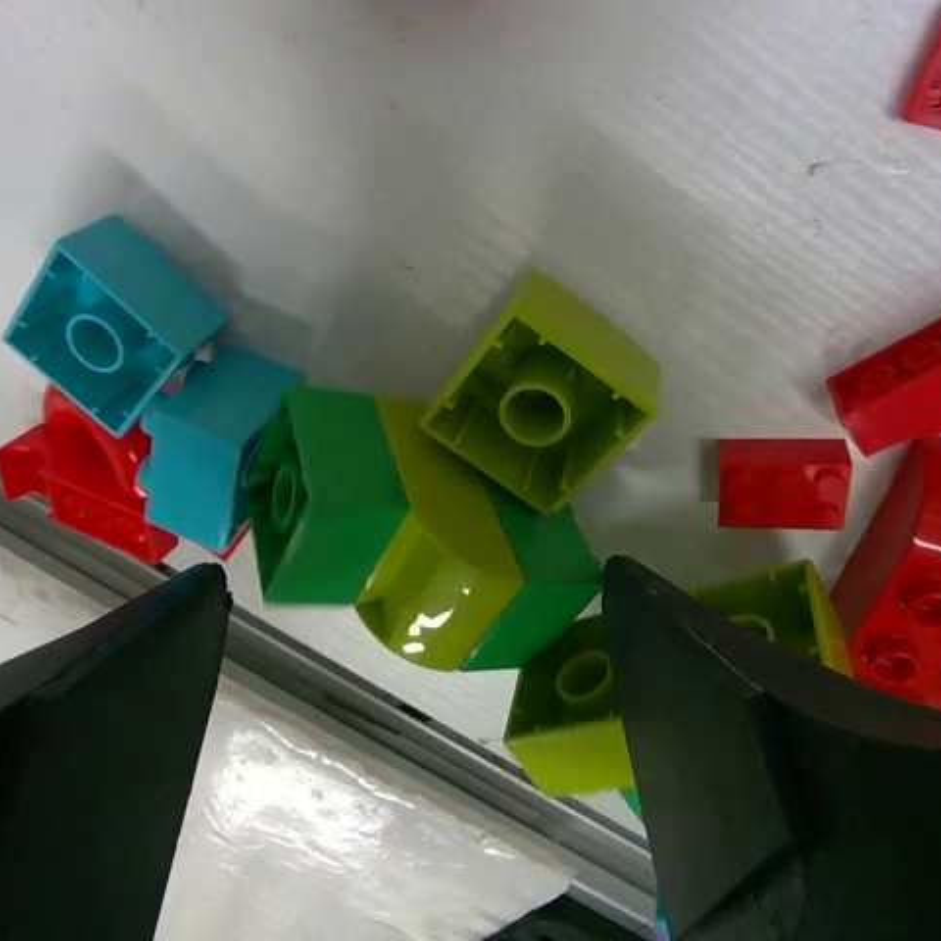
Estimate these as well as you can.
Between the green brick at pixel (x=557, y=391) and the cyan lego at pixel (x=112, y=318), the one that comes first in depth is the green brick.
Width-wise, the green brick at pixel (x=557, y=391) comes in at 3.1 cm.
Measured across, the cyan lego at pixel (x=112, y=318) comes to 3.2 cm.
